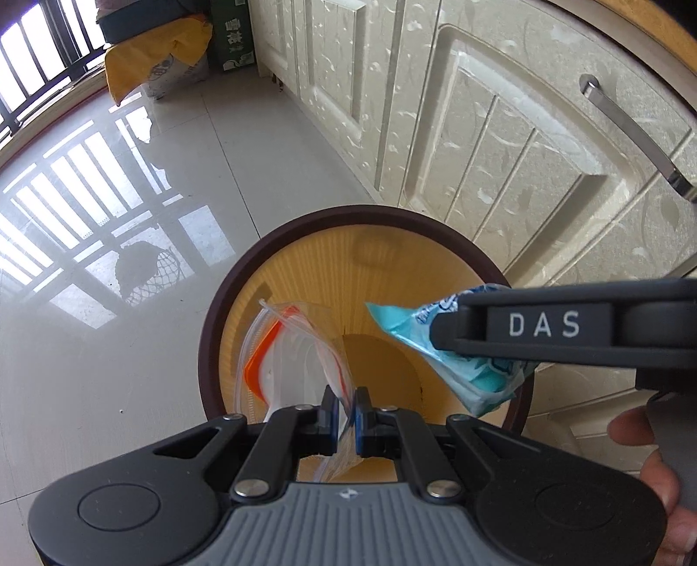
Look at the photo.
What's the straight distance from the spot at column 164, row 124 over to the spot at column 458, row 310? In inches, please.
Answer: 39.7in
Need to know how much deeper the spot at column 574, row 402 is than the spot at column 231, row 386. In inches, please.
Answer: 1.6in
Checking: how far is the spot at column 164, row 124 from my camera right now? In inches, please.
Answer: 28.1in
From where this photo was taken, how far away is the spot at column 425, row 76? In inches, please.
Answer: 10.2in
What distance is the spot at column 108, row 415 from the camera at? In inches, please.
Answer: 17.0in
